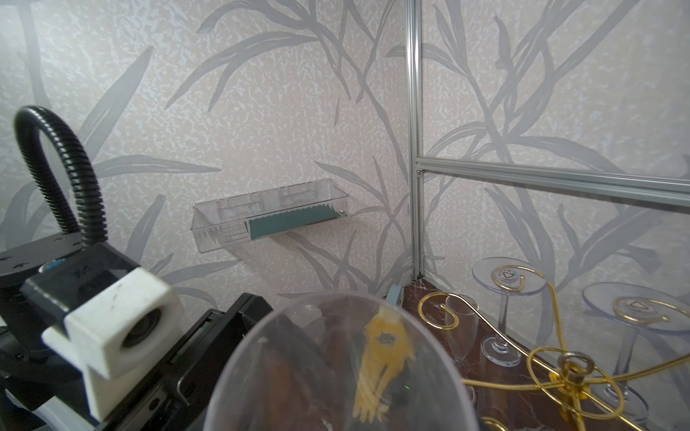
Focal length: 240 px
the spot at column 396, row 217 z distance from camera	0.834 meters
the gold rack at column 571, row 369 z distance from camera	0.196 meters
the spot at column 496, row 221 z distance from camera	0.615 meters
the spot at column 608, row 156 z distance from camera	0.409 meters
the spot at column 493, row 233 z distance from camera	0.628 meters
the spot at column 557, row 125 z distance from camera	0.459 meters
